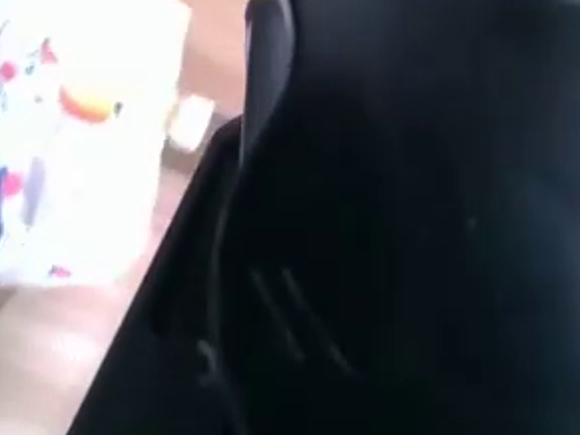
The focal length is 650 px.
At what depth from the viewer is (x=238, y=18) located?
0.960m

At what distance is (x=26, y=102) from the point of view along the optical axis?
46.0 cm

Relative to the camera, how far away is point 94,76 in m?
0.474

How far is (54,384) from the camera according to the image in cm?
75.1

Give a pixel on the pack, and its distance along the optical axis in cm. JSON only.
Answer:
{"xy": [82, 112], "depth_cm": 47.9}

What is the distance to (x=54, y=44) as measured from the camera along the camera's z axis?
0.468 m

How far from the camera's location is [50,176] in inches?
19.72

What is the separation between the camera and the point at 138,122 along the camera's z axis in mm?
483
